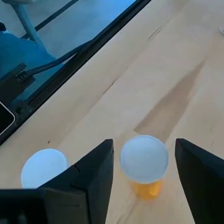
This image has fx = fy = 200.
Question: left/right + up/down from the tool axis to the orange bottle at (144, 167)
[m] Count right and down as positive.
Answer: -0.003, +0.001

